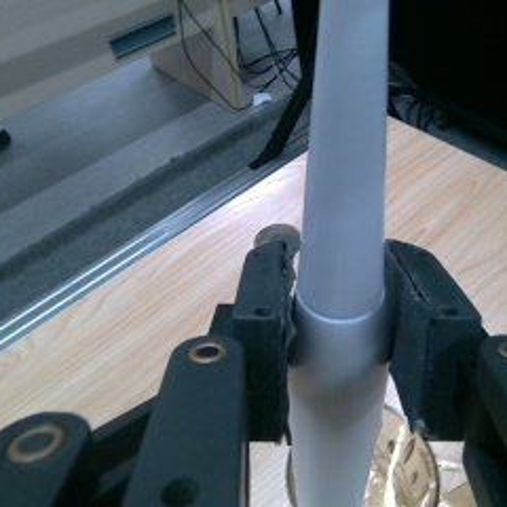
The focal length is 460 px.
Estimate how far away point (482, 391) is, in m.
0.070
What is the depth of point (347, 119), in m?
0.089
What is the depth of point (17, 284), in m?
1.266
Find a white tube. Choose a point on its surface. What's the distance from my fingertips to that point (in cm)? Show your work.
Where the fingertips would meet: at (328, 284), depth ≈ 11.4 cm
White tube: at (336, 379), depth ≈ 9.5 cm
Forward = object depth - fingertip depth = 9.5 - 11.4 = -1.9 cm
Right of the fingertips ≈ 0.0 cm
Down from the fingertips ≈ 1.8 cm
Straight-line distance = √(forward² + right² + down²) = √((-1.9)² + 0.0² + 1.8²) = 2.6 cm
